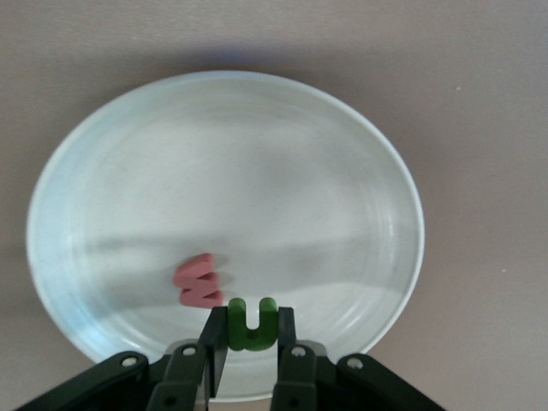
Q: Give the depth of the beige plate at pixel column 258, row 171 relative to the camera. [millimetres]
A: 172
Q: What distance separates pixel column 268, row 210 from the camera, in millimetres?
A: 182
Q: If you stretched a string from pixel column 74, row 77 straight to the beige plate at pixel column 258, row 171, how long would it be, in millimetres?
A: 95
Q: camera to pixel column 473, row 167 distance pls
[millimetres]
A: 187
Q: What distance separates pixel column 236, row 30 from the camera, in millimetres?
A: 147
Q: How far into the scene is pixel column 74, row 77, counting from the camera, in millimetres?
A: 149
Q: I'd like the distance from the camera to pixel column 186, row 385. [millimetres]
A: 94
